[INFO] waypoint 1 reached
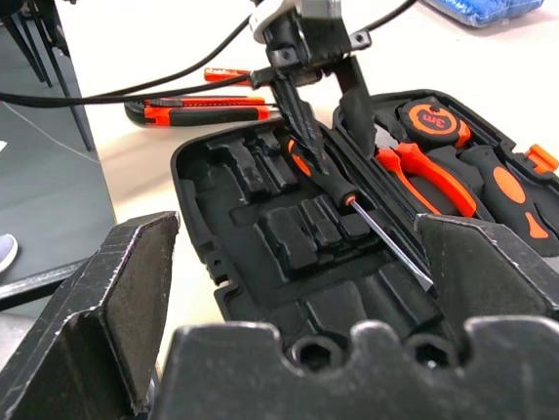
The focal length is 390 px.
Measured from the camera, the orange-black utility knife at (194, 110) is 14 inches away.
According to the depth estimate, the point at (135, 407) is 3 inches from the camera.
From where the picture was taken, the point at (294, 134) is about 12 inches away.
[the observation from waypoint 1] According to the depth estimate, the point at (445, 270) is 4 inches from the camera.
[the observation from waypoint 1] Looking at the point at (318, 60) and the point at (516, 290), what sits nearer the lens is the point at (516, 290).
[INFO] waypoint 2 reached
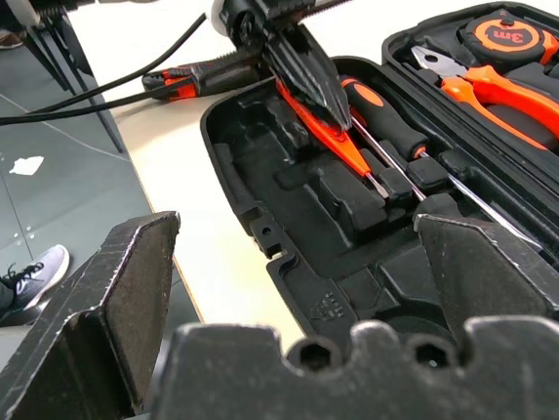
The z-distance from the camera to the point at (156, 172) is 11 inches.
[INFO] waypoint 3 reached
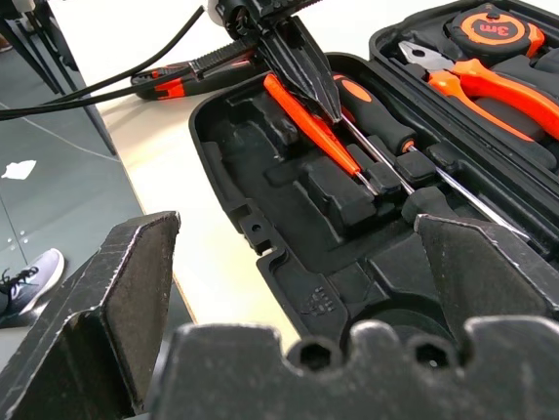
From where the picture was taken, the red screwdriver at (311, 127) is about 10 inches away.
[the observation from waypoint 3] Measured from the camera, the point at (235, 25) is 10 inches away.
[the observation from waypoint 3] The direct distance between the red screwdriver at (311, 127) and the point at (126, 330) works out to 8 inches.
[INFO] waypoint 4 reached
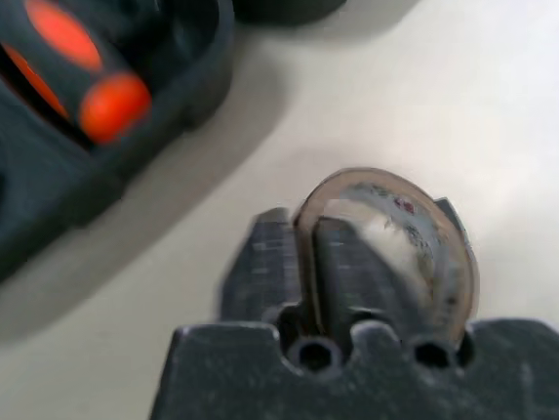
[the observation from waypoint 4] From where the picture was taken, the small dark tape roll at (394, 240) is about 5 inches away.
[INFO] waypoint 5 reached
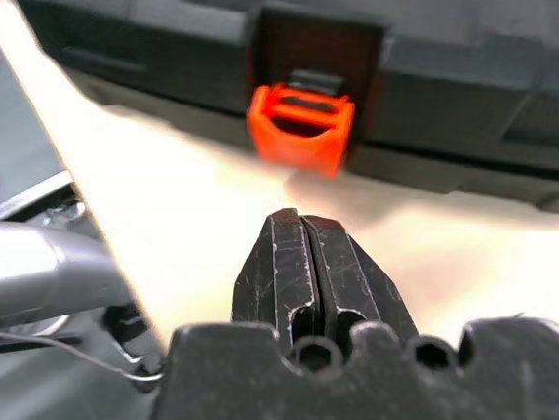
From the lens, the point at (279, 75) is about 5 inches away.
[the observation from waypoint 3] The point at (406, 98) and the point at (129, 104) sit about 9 inches from each other.
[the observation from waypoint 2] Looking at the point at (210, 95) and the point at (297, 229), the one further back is the point at (210, 95).
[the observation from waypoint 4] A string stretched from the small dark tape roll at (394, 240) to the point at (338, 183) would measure 1 inch.
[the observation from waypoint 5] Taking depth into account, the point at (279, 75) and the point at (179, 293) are 3 inches apart.
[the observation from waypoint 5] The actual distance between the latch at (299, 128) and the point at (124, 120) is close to 3 inches.
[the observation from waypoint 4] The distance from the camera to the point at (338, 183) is 5 inches.
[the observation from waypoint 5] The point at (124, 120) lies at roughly 7 inches from the camera.
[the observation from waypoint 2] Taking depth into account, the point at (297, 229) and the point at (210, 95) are 6 inches apart.
